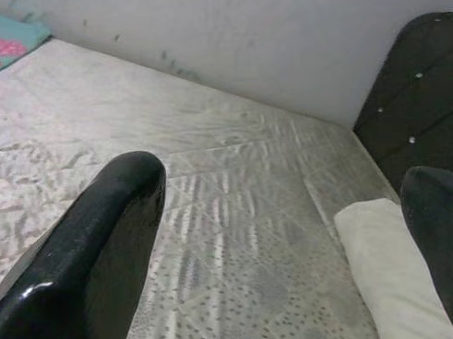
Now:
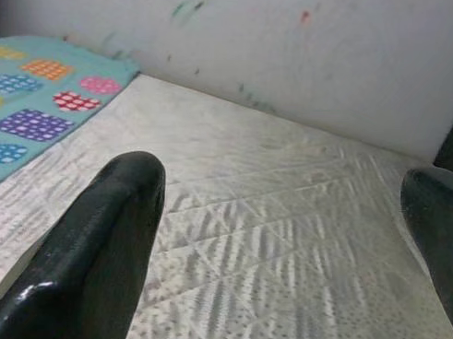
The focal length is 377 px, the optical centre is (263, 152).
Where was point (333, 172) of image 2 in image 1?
[249, 135]
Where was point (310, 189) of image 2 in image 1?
[222, 149]
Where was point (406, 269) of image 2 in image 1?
[305, 219]
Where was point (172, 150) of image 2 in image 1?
[78, 111]
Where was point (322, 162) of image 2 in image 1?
[240, 126]
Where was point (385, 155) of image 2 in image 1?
[306, 121]
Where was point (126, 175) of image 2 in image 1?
on the gripper
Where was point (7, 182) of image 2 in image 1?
out of view
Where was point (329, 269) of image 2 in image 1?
[227, 219]
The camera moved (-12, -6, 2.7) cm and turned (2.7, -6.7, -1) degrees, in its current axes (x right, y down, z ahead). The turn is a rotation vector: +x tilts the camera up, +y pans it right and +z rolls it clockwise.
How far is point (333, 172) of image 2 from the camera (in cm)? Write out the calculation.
In image 1: (249, 135)
Lens distortion: small
With the camera's turn undone = (249, 135) rotated by (-2.7, 6.7, 1) degrees = (293, 153)
Parallax in x = 293 - 333 = -40 px
Pixels from centre = 293 - 263 = 30 px
Depth = (focal length * move right - pixels from centre * move ahead) / parallax = (377 * (-12) - 30 * 2.7) / (-40) = (-4524 - 81) / (-40) = -4605 / (-40) = 115.1 cm
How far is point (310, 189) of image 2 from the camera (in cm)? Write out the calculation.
In image 1: (222, 149)
Lens distortion: small
With the camera's turn undone = (222, 149) rotated by (-2.7, 6.7, 1) degrees = (266, 166)
Parallax in x = 266 - 310 = -44 px
Pixels from centre = 266 - 263 = 3 px
Depth = (focal length * move right - pixels from centre * move ahead) / parallax = (377 * (-12) - 3 * 2.7) / (-44) = (-4524 - 8.1) / (-44) = -4532.1 / (-44) = 103.0 cm
